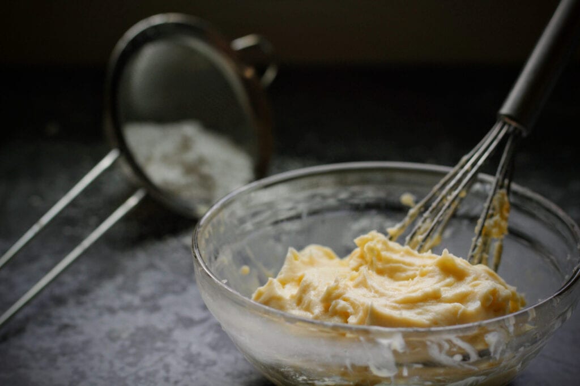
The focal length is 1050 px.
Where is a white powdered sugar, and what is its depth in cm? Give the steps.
Position in the image: (188, 160)
Endpoints: (124, 136), (248, 181)
Apparent size = sqrt((248 - 124)^2 + (181 - 136)^2) = 132 px
Actual size: about 9.0 cm
Distance = focal length * actual size / apparent size = 1050 * 9.0 / 132 = 71.6 cm
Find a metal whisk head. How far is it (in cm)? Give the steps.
Position in the image: (458, 191)
Endpoints: (423, 251), (521, 130)
Apparent size = sqrt((521 - 423)^2 + (251 - 130)^2) = 156 px
Actual size: about 7.8 cm
Distance = focal length * actual size / apparent size = 1050 * 7.8 / 156 = 52.5 cm
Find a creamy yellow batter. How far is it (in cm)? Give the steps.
Position in the image: (387, 287)
Endpoints: (257, 289), (521, 296)
Apparent size = sqrt((521 - 257)^2 + (296 - 289)^2) = 264 px
Actual size: about 12.1 cm
Distance = focal length * actual size / apparent size = 1050 * 12.1 / 264 = 48.1 cm
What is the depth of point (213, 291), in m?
0.464
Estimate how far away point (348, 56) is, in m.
0.988
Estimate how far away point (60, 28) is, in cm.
98.8
